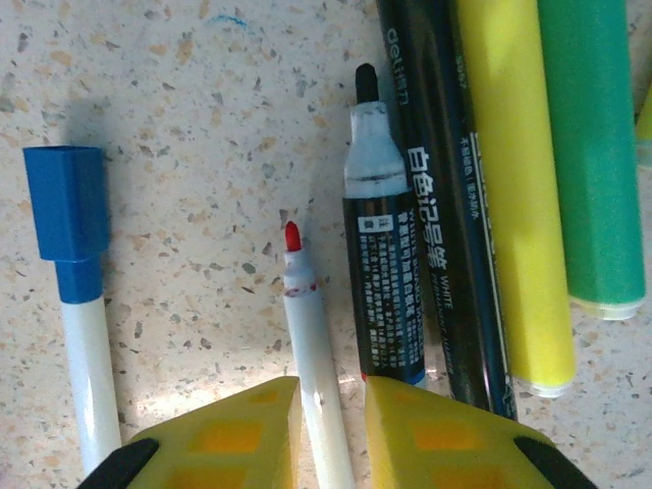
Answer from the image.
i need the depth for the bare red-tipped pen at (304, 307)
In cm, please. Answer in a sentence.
The distance from the camera to the bare red-tipped pen at (304, 307) is 9.9 centimetres.
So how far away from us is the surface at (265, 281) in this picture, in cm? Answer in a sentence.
The camera is separated from the surface at (265, 281) by 10.0 centimetres.
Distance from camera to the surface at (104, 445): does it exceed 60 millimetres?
yes
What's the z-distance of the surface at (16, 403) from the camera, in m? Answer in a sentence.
The depth of the surface at (16, 403) is 0.110 metres.
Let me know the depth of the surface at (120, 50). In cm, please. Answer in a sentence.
The surface at (120, 50) is at a depth of 8.6 centimetres.
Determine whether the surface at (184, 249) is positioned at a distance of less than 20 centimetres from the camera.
yes
